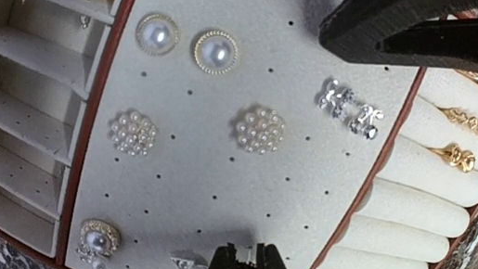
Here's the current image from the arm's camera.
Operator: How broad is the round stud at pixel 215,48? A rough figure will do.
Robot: approximately 0.01 metres
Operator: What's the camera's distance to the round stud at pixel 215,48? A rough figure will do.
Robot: approximately 0.09 metres
